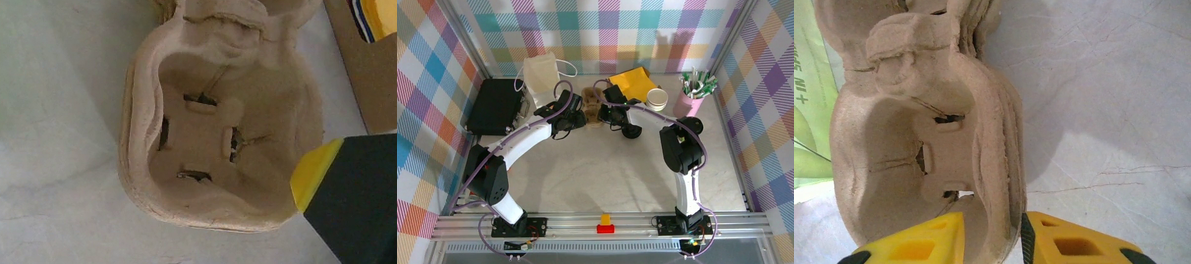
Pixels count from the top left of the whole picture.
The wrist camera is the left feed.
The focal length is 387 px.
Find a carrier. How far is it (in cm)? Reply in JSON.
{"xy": [220, 137], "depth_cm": 24.3}
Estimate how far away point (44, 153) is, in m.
0.227
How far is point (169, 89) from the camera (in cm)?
22.7
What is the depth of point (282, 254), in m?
0.266
